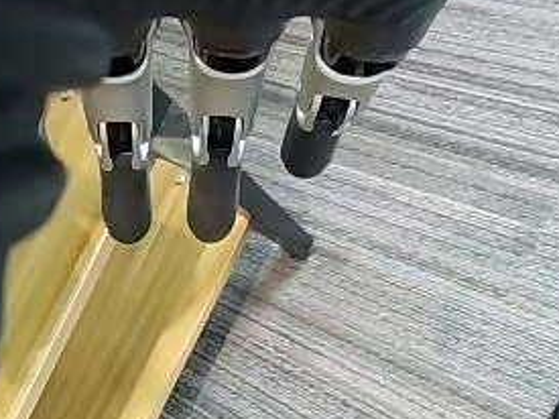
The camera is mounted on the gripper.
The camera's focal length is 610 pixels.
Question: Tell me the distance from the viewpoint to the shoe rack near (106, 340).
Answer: The shoe rack near (106, 340) sits about 569mm away.

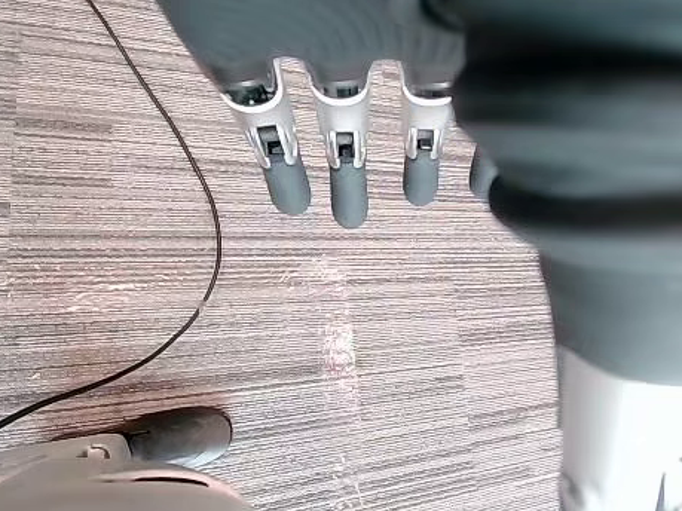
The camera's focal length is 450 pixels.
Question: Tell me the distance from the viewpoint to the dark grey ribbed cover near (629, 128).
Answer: The dark grey ribbed cover near (629, 128) sits about 46mm away.

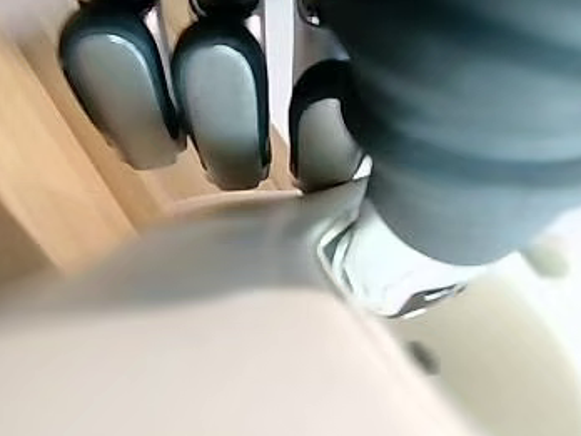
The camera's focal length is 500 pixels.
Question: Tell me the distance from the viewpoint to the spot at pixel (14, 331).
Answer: The spot at pixel (14, 331) sits about 71mm away.

